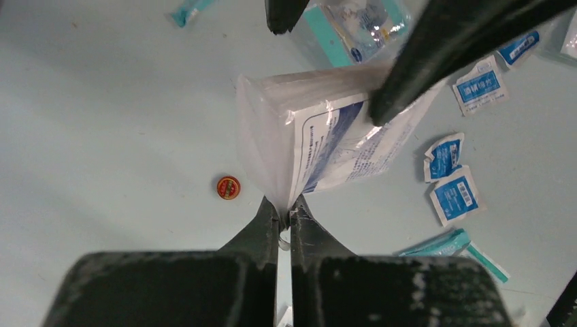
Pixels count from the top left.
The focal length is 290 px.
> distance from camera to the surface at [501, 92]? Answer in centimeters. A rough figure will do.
It's 30 cm away.
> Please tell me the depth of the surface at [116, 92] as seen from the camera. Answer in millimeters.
Looks like 330 mm.
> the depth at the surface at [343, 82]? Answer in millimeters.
It's roughly 108 mm from the lens.
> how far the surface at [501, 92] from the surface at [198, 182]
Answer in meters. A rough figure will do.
Best guess: 0.34 m.
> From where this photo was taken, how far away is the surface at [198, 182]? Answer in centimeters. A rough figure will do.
The depth is 33 cm.
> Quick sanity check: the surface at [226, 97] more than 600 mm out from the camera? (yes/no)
no
